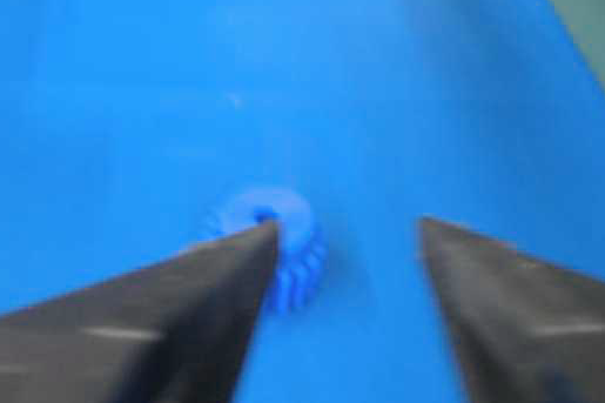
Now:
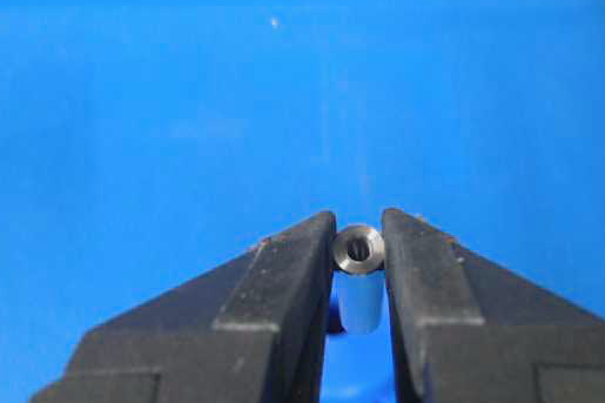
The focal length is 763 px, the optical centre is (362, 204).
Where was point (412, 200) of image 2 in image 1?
[325, 195]
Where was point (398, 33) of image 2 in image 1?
[317, 106]
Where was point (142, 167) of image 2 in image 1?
[144, 174]
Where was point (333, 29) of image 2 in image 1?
[273, 103]
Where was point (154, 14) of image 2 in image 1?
[153, 92]
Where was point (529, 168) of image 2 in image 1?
[403, 180]
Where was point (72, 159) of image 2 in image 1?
[96, 168]
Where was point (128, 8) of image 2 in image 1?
[135, 88]
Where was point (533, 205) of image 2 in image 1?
[405, 199]
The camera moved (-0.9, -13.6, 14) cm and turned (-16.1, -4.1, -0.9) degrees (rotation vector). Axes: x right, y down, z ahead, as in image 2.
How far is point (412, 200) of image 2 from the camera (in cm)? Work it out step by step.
Match in image 1: (325, 195)
Lens distortion: small
Corrected for the turn = (325, 195) rotated by (16.1, 4.1, 0.9) degrees = (381, -26)
Disparity in y = -26 − 200 = -226 px
Pixels from centre = -26 − 204 = -230 px
Depth = (focal length × move down − pixels from centre × move ahead) / disparity = (763 × (-13.6) − (-230) × 14) / (-226) = (-10376.8 − (-3220)) / (-226) = -7156.8 / (-226) = 31.7 cm
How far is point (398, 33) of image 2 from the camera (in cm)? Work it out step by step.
Match in image 1: (317, 106)
Lens distortion: small
Corrected for the turn = (317, 106) rotated by (16.1, 4.1, 0.9) degrees = (374, -127)
Disparity in y = -127 − 33 = -160 px
Pixels from centre = -127 − 204 = -331 px
Depth = (focal length × move down − pixels from centre × move ahead) / disparity = (763 × (-13.6) − (-331) × 14) / (-160) = (-10376.8 − (-4634)) / (-160) = -5742.8 / (-160) = 35.9 cm
